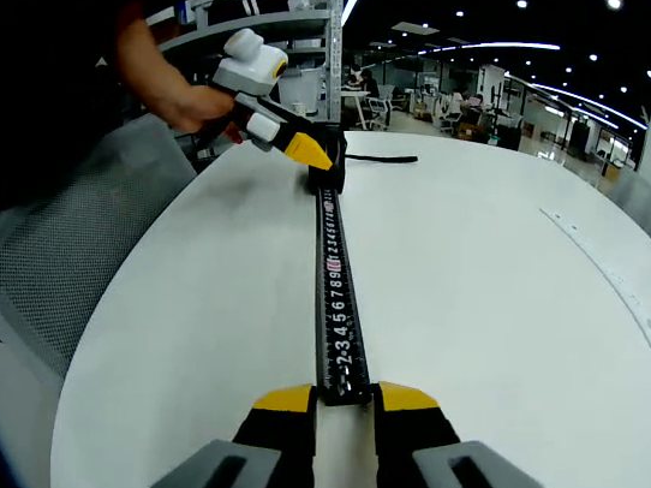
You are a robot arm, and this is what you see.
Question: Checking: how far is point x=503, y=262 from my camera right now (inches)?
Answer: About 8.0 in.

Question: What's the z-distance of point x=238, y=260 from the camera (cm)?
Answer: About 22.1 cm.

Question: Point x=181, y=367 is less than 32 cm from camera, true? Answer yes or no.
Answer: Yes.

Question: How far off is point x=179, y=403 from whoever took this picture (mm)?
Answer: About 114 mm.

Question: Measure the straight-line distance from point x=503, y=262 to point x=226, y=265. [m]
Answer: About 0.264 m.

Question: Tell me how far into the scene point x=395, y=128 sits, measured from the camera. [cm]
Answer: About 431.9 cm.

